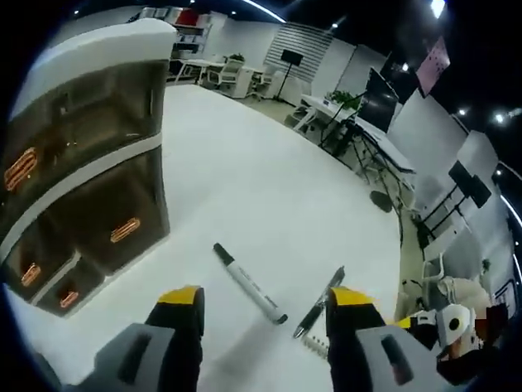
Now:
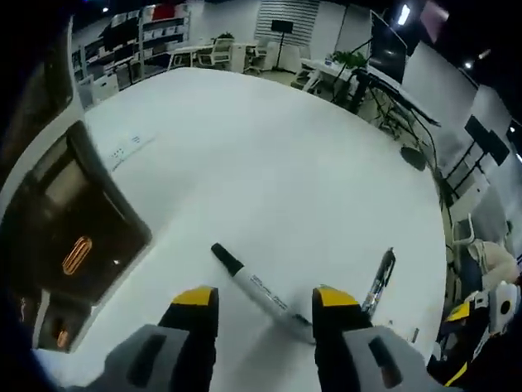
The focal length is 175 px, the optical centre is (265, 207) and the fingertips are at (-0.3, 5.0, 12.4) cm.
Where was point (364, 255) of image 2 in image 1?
[328, 271]
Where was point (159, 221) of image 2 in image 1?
[175, 221]
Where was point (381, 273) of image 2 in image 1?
[334, 283]
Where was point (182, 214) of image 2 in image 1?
[194, 218]
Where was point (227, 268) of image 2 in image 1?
[224, 261]
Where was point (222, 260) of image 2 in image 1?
[220, 256]
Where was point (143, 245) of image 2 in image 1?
[161, 237]
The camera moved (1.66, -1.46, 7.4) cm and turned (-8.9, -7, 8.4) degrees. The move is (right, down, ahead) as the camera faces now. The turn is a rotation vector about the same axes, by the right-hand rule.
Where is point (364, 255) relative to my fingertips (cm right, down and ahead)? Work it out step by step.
Same point in image 1: (328, 271)
Lens distortion: too large to triangulate
Depth ~ 17.4 cm
Right of the camera ~ 11.5 cm
Down from the camera ~ 5.6 cm
Offset = (right, down, depth) - fingertips = (11.5, 5.6, 17.4) - (-0.3, 5.0, 12.4) = (11.8, 0.6, 5.0) cm
Between the fingers? no
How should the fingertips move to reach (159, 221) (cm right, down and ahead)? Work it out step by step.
Same point in image 1: (175, 221)
Lens distortion: too large to triangulate
Depth ~ 16.4 cm
Right of the camera ~ -11.5 cm
Down from the camera ~ 1.6 cm
Offset = (right, down, depth) - fingertips = (-11.5, 1.6, 16.4) - (-0.3, 5.0, 12.4) = (-11.2, -3.4, 4.0) cm
Between the fingers? no
